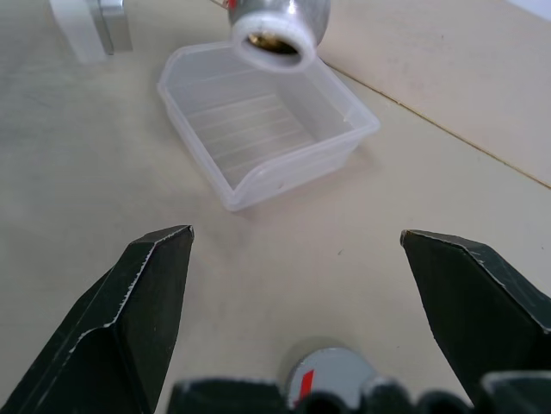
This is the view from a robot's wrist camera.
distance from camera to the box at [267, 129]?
26.4 centimeters
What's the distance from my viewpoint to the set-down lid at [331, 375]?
17.4 centimeters
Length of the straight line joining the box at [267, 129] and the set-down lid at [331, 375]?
17.6 centimeters
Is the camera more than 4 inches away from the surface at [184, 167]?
yep
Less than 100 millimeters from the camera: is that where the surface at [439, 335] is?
yep
